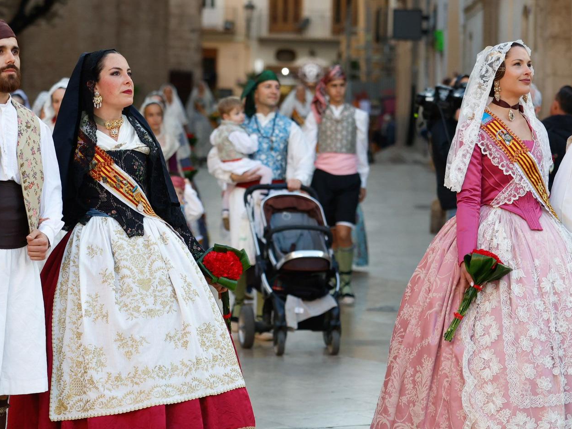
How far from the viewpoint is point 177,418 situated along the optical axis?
5.41m

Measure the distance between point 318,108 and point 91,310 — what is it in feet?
24.4

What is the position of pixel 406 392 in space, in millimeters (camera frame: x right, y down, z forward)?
(535, 790, 6084)

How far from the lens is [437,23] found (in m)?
36.1

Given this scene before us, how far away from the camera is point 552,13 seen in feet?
49.6

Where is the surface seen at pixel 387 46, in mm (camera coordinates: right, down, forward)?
(3902, -6484, 53199)

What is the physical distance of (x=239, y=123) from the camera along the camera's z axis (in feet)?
36.5

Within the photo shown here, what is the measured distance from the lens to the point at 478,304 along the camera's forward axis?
19.3 ft

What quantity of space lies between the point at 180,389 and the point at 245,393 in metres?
0.35

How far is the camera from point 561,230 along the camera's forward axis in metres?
6.11

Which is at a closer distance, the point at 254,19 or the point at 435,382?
the point at 435,382

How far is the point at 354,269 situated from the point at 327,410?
7.19 metres

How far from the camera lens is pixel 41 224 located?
17.3 ft

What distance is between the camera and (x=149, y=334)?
541cm

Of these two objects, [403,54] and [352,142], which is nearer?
[352,142]

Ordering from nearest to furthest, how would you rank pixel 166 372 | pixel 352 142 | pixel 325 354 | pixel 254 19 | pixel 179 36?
pixel 166 372, pixel 325 354, pixel 352 142, pixel 179 36, pixel 254 19

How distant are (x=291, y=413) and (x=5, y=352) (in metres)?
3.06

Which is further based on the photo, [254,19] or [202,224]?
[254,19]

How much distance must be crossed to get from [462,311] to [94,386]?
160 centimetres

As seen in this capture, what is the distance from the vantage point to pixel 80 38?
1336 inches

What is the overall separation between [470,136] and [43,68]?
90.3ft

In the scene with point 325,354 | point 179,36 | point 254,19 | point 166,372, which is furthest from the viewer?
point 254,19

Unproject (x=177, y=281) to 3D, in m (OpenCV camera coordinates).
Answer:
(-0.43, 0.27, 5.51)
